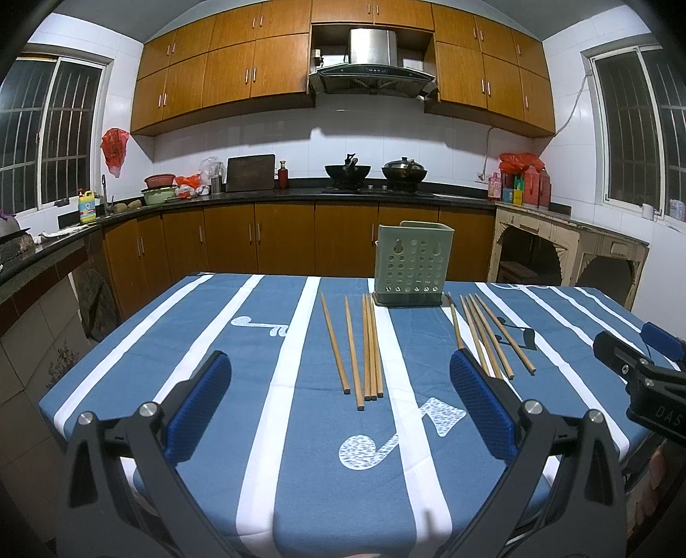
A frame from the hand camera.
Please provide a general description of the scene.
The scene shows a kitchen with brown wooden cabinets, a dark countertop, and a range hood above two dark pans. In the foreground, a table covered with a blue and white striped cloth holds several chopsticks and a grey-green perforated container. The jaws of a gripper with blue pads extend over the table.
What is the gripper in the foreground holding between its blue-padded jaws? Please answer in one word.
Nothing
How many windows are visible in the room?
There are two windows visible in the room.
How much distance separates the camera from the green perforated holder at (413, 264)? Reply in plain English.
The range from the camera to the green perforated holder at (413, 264) is 1.5ft.
